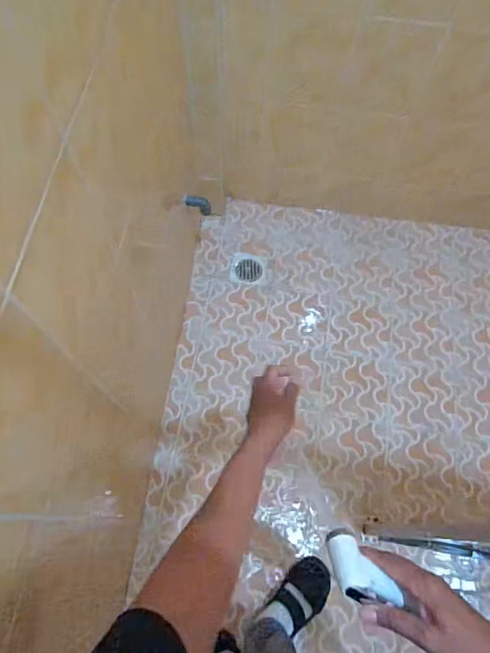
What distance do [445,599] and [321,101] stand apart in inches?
45.48

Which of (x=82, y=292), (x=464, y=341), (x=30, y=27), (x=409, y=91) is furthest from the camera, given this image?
(x=464, y=341)

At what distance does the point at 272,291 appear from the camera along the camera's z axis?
1.459 meters

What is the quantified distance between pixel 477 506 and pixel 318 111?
1.146 meters

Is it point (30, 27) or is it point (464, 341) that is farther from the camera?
point (464, 341)

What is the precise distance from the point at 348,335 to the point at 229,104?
0.742 meters

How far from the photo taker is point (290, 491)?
122.9 centimetres

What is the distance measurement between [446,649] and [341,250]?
4.133 feet

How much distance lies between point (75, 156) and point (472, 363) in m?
1.256

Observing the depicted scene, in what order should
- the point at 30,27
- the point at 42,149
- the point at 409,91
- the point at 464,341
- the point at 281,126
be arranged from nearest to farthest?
the point at 30,27
the point at 42,149
the point at 409,91
the point at 281,126
the point at 464,341

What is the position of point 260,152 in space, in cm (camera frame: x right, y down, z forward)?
(4.6, -50.8, 132.4)

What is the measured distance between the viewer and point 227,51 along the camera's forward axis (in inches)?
43.93

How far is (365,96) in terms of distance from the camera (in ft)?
3.866

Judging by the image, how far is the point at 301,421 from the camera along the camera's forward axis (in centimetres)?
130.0

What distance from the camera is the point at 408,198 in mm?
1496

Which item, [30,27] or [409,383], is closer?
[30,27]

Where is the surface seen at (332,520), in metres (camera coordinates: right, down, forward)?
(0.228, 0.506, 1.184)

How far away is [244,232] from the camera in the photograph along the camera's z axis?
1529 mm

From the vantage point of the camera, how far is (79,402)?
0.662 meters

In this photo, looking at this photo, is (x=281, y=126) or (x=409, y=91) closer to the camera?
(x=409, y=91)

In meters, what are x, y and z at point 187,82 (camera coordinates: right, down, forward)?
(-0.145, -0.618, 1.152)

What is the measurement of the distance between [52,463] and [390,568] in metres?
0.429

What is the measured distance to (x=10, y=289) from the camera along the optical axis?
444 mm
